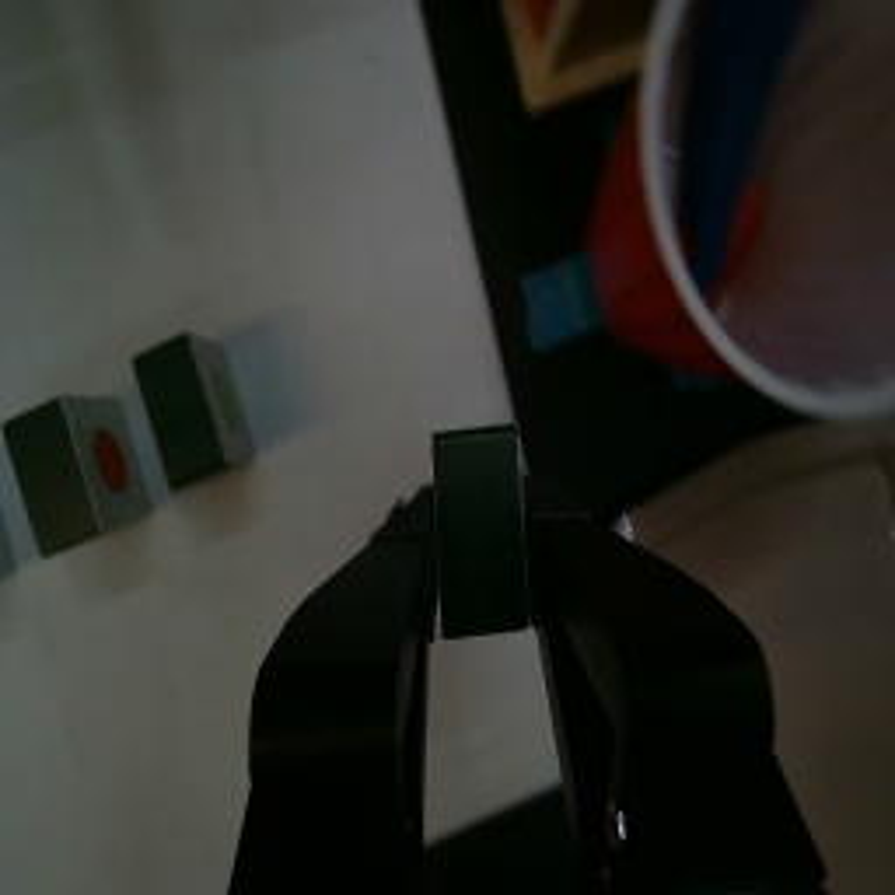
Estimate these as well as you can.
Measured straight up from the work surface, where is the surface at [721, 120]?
About 8.4 cm
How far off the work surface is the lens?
About 22.1 cm
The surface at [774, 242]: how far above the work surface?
About 3.9 cm
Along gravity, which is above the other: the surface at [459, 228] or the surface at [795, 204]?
The surface at [795, 204]
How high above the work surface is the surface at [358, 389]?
About 0.0 cm
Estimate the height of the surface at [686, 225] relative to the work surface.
About 6.0 cm
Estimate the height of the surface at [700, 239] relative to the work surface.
About 6.2 cm
